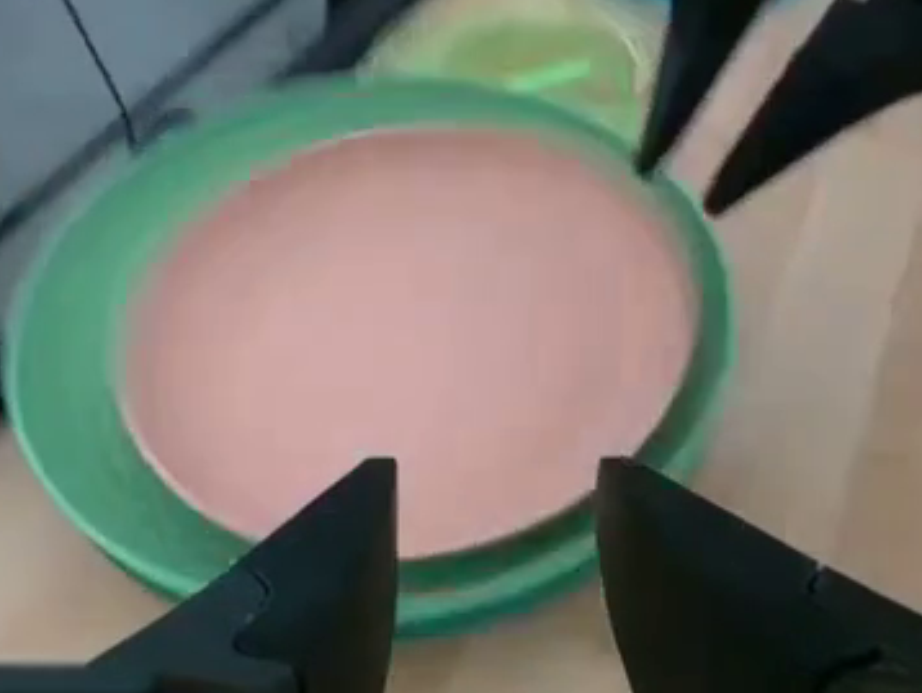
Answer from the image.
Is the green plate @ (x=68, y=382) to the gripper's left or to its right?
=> My answer: left.
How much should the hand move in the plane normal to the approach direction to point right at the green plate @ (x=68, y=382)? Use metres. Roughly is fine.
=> It's 0.13 metres left and 0.04 metres down in the gripper's frame.
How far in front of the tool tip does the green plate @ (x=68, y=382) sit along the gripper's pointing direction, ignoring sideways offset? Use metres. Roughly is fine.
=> Approx. 0.16 metres.
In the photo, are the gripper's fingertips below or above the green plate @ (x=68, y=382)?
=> In the photo, the gripper's fingertips are below the green plate @ (x=68, y=382).
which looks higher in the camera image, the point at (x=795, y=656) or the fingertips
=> In the camera image, the fingertips appear higher than the point at (x=795, y=656).
